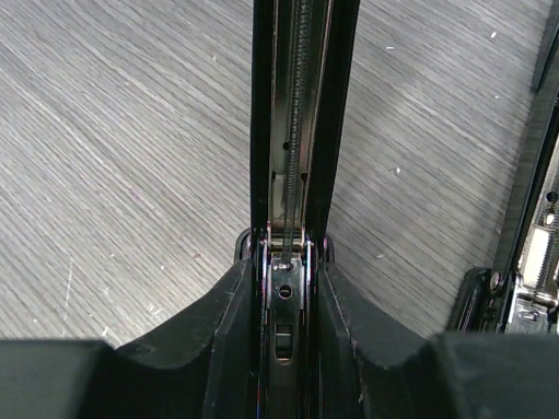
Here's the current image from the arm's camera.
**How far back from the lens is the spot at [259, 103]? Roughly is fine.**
Its depth is about 13 cm.

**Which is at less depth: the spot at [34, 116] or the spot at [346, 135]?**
The spot at [346, 135], I think.

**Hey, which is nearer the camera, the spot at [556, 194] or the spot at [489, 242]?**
the spot at [556, 194]

